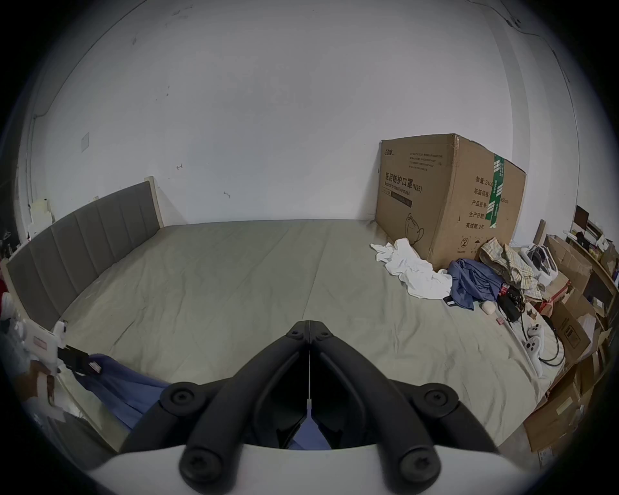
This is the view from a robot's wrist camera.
* **depth order the surface at (271, 304) vs the surface at (262, 192) - farther:** The surface at (262, 192)
* **closer to camera (the surface at (372, 393) vs the surface at (217, 124)):** The surface at (372, 393)
* **measured depth of the surface at (280, 273):** 59.8cm
* **the surface at (243, 249) camera distance:** 74.0cm
* **the surface at (388, 215) range from camera:** 91.3cm
